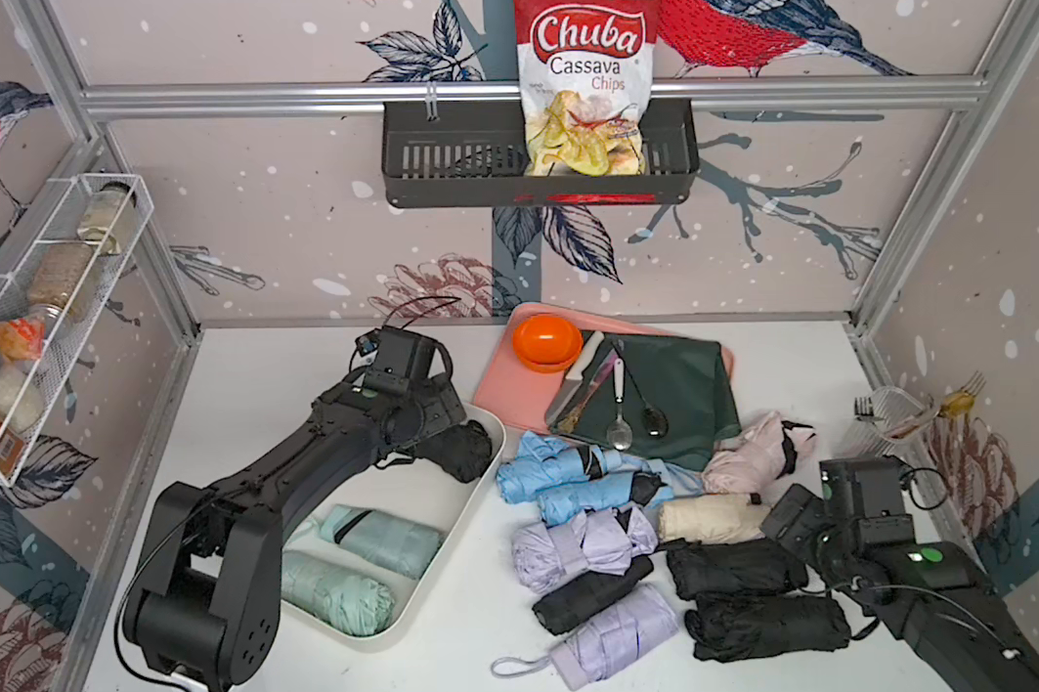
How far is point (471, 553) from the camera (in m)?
0.959
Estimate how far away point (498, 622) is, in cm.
89.7
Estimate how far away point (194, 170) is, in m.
1.068
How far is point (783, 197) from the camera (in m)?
1.130
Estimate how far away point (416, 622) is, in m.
0.898
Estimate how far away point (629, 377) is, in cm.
114.1
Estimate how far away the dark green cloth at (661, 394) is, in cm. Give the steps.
True span ≈ 24.0 cm
Opposite edges: (585, 373), (737, 415)
Apparent span = sqrt((737 - 585)^2 + (415 - 373)^2) = 158 px
Focal length ≈ 710 px
Depth = focal length * true span / apparent span = 710 * 24.0 / 158 = 107.8 cm
